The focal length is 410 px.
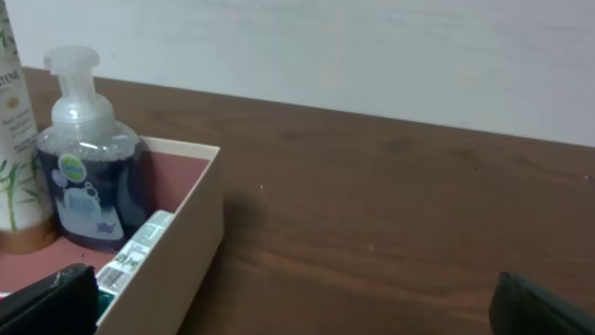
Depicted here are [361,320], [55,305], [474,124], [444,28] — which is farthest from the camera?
[474,124]

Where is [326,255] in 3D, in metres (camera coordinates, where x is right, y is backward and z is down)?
(0.025, -0.358, 0.076)

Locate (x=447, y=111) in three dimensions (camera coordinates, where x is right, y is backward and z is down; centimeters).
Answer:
(21.3, -58.3, -8.0)

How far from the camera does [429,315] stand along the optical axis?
1.017 ft

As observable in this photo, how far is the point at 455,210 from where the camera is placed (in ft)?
1.39

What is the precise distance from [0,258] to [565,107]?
65.5cm

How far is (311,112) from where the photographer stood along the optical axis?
61.2cm

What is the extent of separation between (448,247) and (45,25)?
70.3 centimetres

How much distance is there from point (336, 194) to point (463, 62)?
27.0 centimetres

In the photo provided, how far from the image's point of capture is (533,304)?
8.1 centimetres

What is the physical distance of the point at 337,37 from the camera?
563 mm

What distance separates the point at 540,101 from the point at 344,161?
28.6 centimetres

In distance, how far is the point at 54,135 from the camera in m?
0.30

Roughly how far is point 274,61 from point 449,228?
34.9cm

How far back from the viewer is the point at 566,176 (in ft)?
1.62

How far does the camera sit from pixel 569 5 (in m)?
0.48

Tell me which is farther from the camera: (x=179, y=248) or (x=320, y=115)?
(x=320, y=115)

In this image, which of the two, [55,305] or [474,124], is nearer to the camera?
[55,305]

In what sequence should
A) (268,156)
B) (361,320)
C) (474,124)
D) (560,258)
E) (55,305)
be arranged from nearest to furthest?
(55,305) → (361,320) → (560,258) → (268,156) → (474,124)

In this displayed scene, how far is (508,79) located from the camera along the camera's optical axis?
0.54 metres

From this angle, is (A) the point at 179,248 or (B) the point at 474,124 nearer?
(A) the point at 179,248

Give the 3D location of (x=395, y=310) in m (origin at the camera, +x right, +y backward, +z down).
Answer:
(0.074, -0.313, 0.108)

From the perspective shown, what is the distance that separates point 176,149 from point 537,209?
0.37 m
